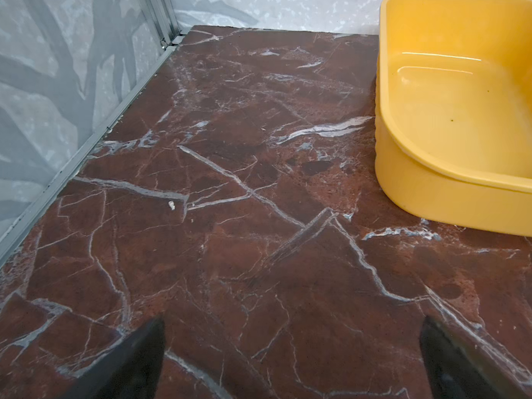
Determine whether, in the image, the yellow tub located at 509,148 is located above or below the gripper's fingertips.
In the image, the yellow tub located at 509,148 is above the gripper's fingertips.

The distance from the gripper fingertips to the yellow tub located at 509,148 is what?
About 24.4 cm straight-line.

